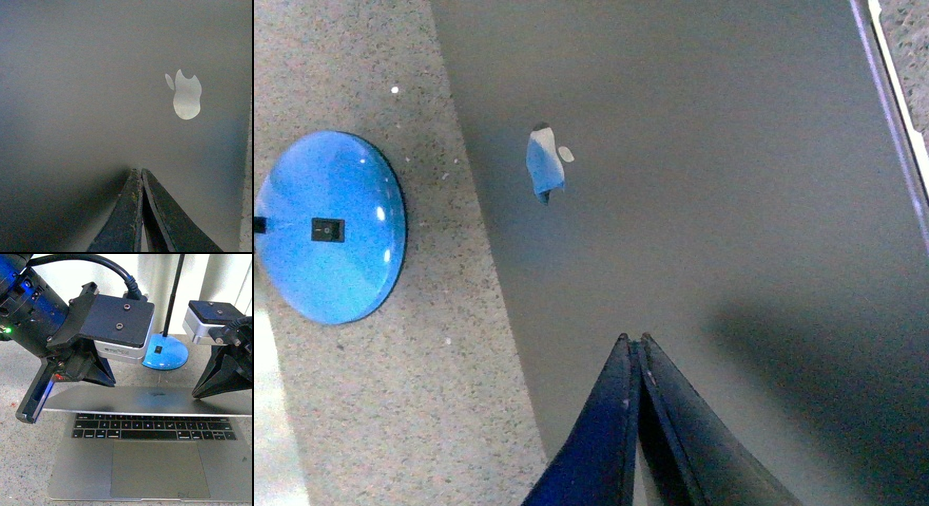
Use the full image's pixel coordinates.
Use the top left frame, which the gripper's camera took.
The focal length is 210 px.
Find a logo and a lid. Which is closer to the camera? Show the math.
Logo: at (187, 94), depth ≈ 13.6 cm
Lid: at (81, 94), depth ≈ 9.0 cm
Comparison: 9.0 < 13.6
Closer to the camera: lid
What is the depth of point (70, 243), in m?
0.085
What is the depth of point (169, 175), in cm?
12.2
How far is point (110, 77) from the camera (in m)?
0.099
